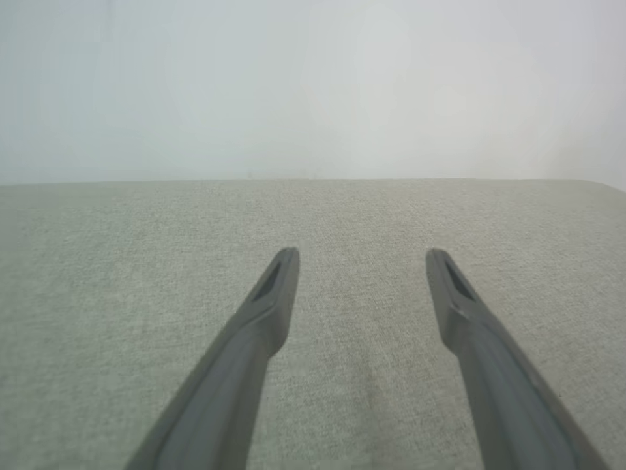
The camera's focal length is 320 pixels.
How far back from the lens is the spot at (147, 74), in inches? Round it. Maybe 16 inches.
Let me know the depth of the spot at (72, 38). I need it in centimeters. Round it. Depth: 38 centimeters.
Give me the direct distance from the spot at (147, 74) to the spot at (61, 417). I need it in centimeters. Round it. About 41 centimeters, straight-line.
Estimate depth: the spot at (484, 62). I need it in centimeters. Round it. Roughly 51 centimeters.
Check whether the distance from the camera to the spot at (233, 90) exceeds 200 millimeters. yes
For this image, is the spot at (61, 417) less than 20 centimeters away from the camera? yes
